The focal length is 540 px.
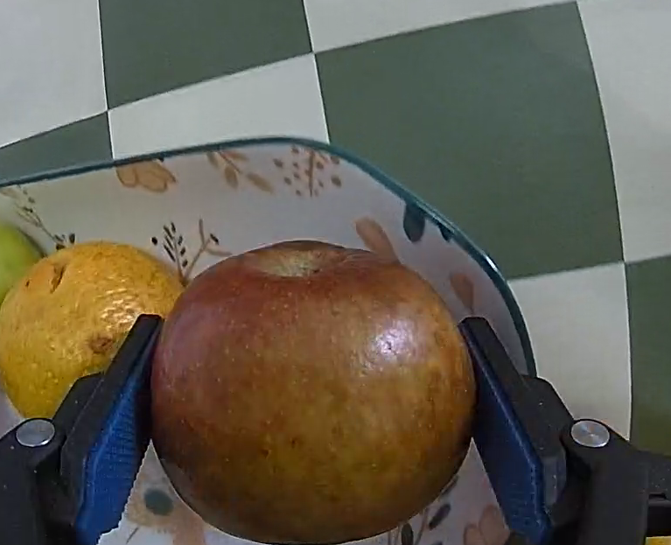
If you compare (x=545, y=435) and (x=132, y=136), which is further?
(x=132, y=136)

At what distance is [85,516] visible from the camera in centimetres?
6.6

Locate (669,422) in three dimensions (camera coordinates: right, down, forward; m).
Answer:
(0.102, 0.050, 0.139)

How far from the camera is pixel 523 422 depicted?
0.082m

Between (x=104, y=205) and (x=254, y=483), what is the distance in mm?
109

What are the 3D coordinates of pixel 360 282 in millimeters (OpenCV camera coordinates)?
(4, 2, 94)

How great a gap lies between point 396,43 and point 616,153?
7.0cm

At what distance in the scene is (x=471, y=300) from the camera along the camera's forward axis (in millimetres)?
127

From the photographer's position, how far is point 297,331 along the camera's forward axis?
87 millimetres

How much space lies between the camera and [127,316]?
5.08 inches

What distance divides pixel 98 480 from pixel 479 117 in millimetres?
126

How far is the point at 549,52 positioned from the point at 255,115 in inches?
3.53

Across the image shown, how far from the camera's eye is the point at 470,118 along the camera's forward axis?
14.1 centimetres

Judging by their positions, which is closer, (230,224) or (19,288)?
(19,288)

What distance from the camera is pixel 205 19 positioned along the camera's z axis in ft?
0.518

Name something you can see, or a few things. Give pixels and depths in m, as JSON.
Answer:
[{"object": "red-brown apple", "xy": [311, 394], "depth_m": 0.084}]

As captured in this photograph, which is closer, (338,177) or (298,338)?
(298,338)

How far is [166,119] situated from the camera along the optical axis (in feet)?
0.551
